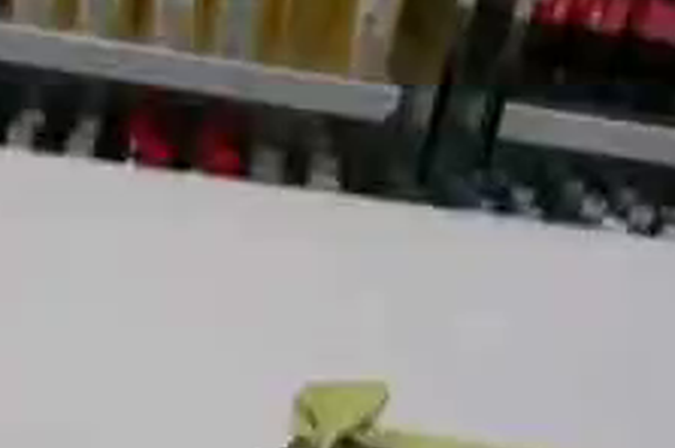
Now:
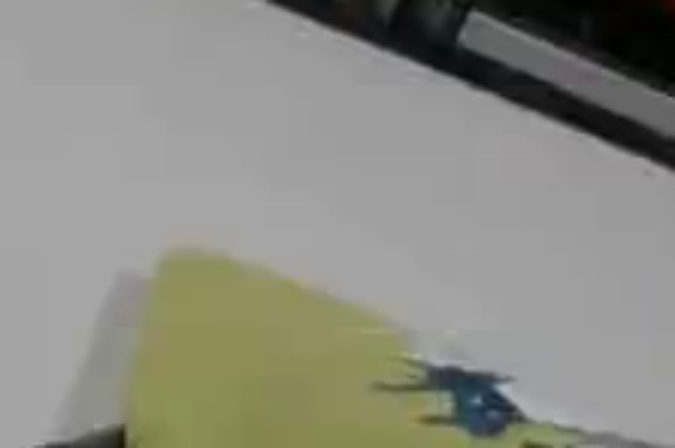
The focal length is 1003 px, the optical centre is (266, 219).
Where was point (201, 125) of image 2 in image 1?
[267, 363]
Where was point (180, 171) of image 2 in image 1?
[256, 424]
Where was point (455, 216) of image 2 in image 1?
[527, 387]
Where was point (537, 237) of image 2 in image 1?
[612, 384]
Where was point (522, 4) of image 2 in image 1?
[554, 85]
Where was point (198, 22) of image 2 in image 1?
[244, 239]
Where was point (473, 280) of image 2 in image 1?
out of view
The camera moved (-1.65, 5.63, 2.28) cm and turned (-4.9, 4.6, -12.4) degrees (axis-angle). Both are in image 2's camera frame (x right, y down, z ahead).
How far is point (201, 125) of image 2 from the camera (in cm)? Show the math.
Match in image 1: (267, 363)
Lens distortion: small
With the camera's turn undone = (267, 363) rotated by (4.9, -4.6, 12.4) degrees = (166, 266)
Shift in y = 266 - 125 = 141 px
Pixels from centre = 266 - 219 = 47 px
Depth = (focal length × move down - pixels from centre × move ahead) / shift = (1003 × 5.63 - 47 × 2.28) / 141 = (5646.89 - 107.16) / 141 = 5539.73 / 141 = 39.3 cm
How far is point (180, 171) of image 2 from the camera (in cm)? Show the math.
Match in image 1: (256, 424)
Lens distortion: small
With the camera's turn undone = (256, 424) rotated by (4.9, -4.6, 12.4) degrees = (142, 322)
Shift in y = 322 - 171 = 151 px
Pixels from centre = 322 - 219 = 103 px
Depth = (focal length × move down - pixels from centre × move ahead) / shift = (1003 × 5.63 - 103 × 2.28) / 151 = (5646.89 - 234.84) / 151 = 5412.05 / 151 = 35.8 cm
